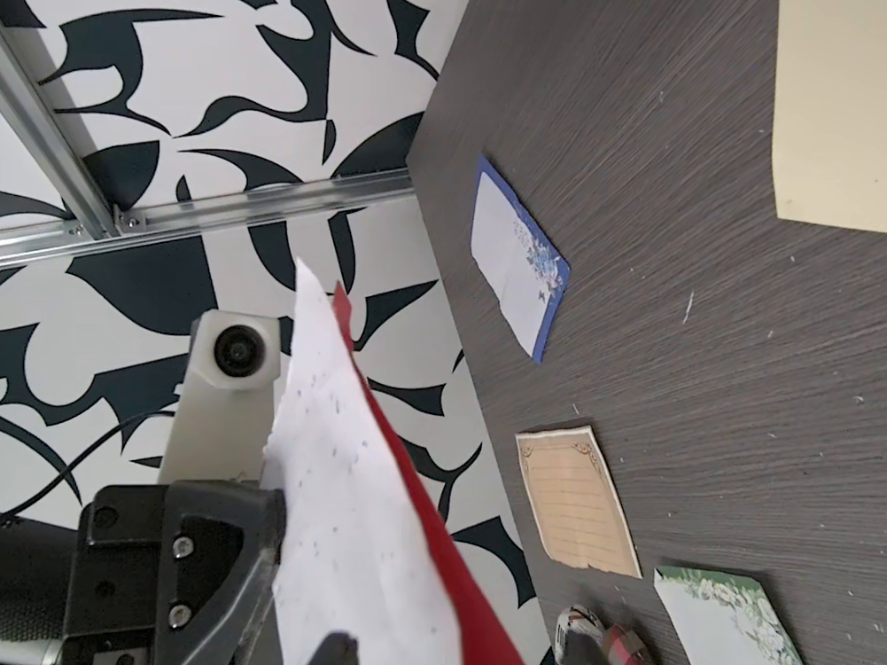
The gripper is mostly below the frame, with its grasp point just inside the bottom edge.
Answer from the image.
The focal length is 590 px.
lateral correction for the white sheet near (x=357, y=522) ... Left
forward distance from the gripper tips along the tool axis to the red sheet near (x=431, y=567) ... 1.8cm
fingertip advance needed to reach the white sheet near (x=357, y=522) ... 3.9cm
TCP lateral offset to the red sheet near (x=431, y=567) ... Left 0.8cm
